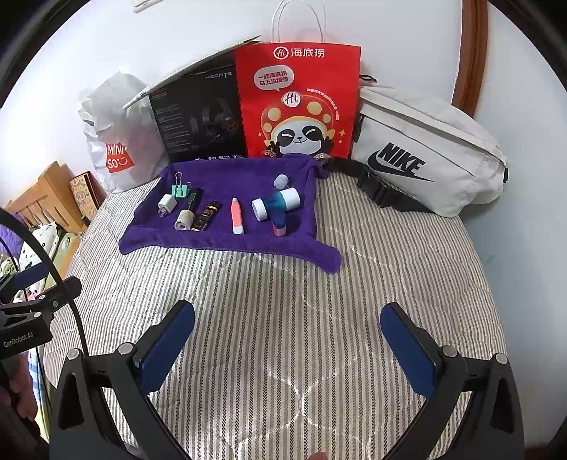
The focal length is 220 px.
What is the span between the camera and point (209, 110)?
380mm

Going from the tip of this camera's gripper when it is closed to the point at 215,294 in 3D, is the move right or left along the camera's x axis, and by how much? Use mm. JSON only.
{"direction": "left", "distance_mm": 103}

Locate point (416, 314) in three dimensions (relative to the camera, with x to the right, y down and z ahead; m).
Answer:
(0.179, 0.103, 0.255)

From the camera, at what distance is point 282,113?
376 mm

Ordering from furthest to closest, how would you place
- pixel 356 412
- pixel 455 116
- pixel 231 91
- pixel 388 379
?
pixel 231 91 > pixel 455 116 > pixel 388 379 > pixel 356 412

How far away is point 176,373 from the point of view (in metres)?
0.218

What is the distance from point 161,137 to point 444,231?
0.669m

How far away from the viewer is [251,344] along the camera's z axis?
0.247 m

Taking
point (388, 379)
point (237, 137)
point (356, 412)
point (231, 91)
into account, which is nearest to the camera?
point (356, 412)

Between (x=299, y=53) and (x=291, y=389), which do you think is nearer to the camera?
(x=291, y=389)

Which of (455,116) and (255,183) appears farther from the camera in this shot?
(255,183)

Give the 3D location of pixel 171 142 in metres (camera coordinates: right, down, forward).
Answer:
(-0.281, -0.237, 0.433)

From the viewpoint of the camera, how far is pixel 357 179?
439mm

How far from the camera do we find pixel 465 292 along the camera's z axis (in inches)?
10.44

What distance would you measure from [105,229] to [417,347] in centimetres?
58.8

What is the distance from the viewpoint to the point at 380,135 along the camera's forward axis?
364mm

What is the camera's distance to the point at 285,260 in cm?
31.9

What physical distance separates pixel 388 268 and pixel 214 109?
44.9 centimetres

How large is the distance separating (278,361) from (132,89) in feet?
2.265

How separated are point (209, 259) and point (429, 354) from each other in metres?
0.318

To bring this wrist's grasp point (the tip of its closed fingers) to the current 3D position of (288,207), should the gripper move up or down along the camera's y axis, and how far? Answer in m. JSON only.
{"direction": "up", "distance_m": 0.091}

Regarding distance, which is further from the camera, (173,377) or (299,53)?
(299,53)

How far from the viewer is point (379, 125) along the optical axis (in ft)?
1.169

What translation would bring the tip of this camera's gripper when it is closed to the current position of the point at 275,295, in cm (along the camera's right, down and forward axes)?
(-1.8, 3.7, 15.9)

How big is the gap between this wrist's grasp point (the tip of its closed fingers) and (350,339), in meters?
0.164

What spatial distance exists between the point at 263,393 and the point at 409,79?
682 millimetres

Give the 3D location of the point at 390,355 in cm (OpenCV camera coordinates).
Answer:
(12.9, 14.5, 22.6)
